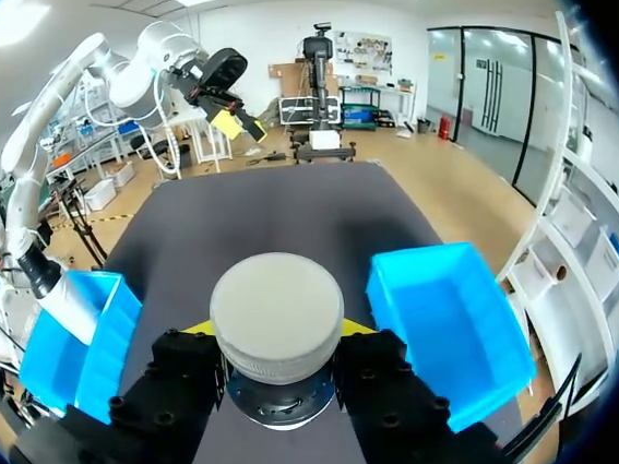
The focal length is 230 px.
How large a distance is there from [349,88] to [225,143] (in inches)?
93.36

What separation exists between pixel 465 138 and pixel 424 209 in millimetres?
2899

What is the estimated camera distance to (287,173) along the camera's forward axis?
60.1 centimetres

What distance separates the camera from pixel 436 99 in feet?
12.544

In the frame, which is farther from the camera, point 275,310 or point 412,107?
point 412,107

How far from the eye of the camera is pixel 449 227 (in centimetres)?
166.8

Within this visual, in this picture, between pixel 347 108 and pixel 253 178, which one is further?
pixel 347 108

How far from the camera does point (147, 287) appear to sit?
307 millimetres

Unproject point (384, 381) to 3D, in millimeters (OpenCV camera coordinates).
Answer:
(26, 50, 63)

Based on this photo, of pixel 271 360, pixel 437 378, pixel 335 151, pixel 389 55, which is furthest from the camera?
pixel 389 55

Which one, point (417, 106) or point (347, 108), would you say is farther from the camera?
point (417, 106)

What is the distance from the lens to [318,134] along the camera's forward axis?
2.355 m

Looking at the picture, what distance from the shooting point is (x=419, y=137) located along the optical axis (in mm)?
3498

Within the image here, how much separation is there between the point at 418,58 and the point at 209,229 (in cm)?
540.8

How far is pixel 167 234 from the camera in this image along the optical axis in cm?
41.3

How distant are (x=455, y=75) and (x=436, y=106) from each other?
944 mm

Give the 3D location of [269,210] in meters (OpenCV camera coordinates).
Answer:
(-0.083, -0.045, 0.471)

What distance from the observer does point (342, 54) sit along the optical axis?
338.0 cm

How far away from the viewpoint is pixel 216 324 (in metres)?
0.066

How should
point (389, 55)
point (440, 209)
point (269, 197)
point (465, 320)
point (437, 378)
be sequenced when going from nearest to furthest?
1. point (437, 378)
2. point (465, 320)
3. point (269, 197)
4. point (440, 209)
5. point (389, 55)

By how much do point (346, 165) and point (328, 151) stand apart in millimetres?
1878

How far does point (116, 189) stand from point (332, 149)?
2.857 meters

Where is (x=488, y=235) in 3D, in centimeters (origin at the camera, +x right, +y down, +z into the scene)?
(157.1, 2.7, 157.0)
